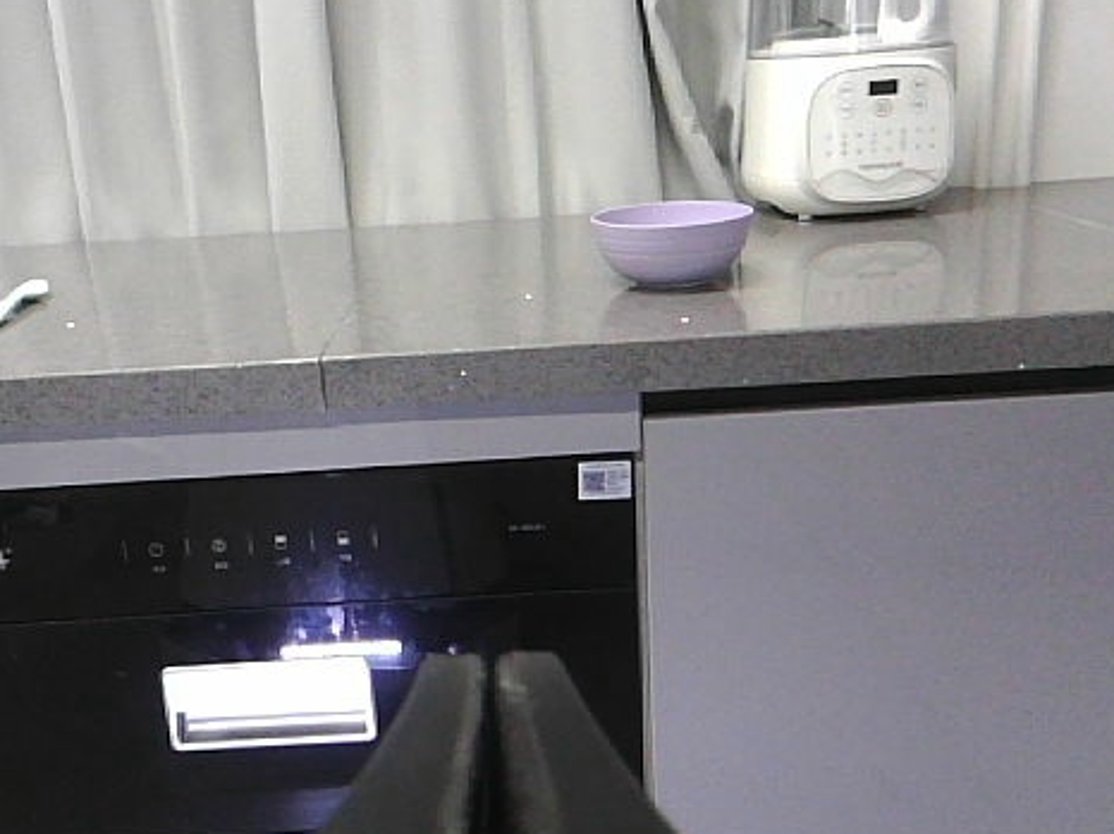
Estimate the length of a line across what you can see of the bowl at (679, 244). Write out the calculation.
Real size ~ 11.6 cm
Endpoints: (598, 244), (744, 244)
Size in the image = 744 - 598 = 146 px
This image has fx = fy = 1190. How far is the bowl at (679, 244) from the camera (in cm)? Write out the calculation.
Distance = focal length * real size / size in the image = 1190 * 11.6 / 146 = 94.5 cm
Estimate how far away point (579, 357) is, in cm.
84.2
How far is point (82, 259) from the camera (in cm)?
133.9
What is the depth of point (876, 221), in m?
1.25
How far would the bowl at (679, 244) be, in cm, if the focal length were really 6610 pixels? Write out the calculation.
Distance = focal length * real size / size in the image = 6610 * 11.6 / 146 = 525.2 cm
